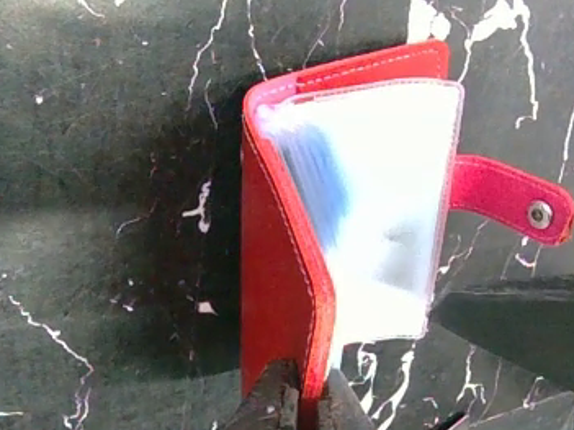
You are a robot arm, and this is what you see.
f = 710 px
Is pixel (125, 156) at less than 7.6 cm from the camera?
Nope
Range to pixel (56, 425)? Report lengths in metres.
0.211 m
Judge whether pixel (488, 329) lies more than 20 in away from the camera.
Nope
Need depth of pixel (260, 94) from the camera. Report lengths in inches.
7.3 in
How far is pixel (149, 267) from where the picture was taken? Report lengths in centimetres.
20.4 cm
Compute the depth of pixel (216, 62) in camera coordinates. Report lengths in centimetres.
18.9 cm
